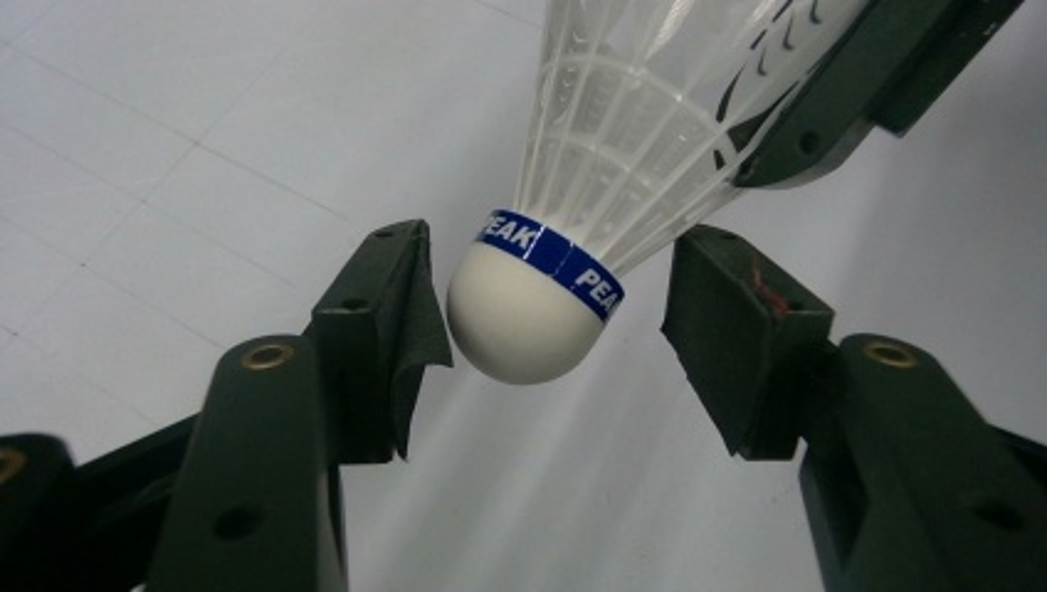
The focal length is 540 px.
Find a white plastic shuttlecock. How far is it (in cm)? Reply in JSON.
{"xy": [670, 75], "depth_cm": 7.0}
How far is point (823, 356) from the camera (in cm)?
6.9
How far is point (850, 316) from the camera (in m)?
0.183
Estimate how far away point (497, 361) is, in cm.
7.8
